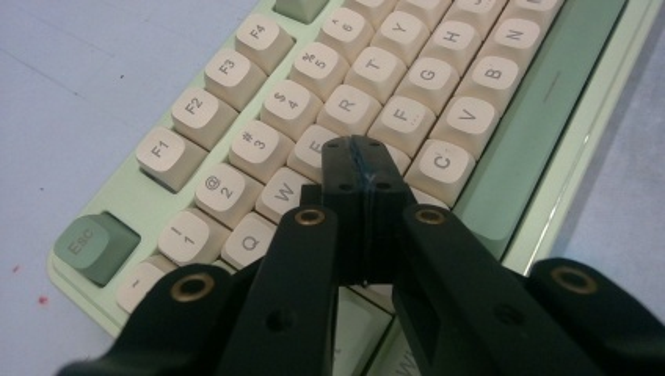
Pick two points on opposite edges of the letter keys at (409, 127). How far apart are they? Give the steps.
Physical span: about 1.6 cm
Endpoints: (382, 111), (424, 136)
Span in the image = sqrt((424 - 382)^2 + (136 - 111)^2) = 49 px
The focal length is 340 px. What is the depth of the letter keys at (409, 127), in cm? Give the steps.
Distance = focal length * physical span / span in the image = 340 * 1.6 / 49 = 11.1 cm
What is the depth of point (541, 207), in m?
0.10
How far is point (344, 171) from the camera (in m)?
0.09
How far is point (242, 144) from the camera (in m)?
0.11
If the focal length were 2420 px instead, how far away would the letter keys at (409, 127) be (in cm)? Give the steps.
Distance = focal length * physical span / span in the image = 2420 * 1.6 / 49 = 79.0 cm
